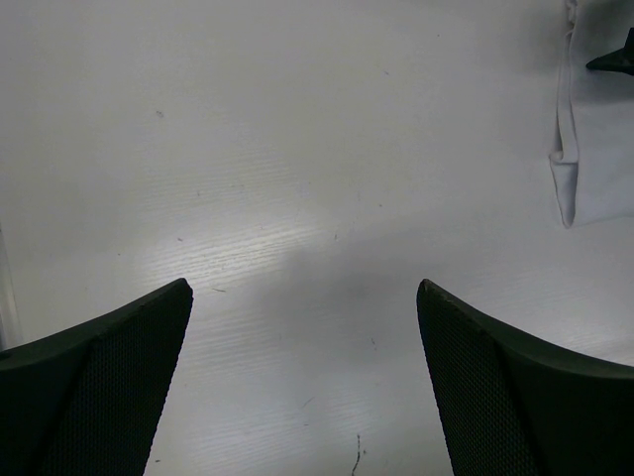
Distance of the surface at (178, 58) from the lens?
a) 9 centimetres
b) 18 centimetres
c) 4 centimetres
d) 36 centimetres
d
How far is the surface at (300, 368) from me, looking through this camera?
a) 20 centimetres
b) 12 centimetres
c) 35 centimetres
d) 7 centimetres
c
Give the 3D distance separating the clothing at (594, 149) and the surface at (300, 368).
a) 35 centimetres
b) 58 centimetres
a
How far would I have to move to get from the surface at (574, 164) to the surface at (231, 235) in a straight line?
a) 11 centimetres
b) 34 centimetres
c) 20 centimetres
b
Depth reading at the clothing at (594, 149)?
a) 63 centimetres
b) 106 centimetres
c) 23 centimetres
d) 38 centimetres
d
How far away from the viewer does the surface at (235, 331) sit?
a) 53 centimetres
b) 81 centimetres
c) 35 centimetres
c
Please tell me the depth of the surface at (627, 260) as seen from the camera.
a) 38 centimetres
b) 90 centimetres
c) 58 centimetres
a
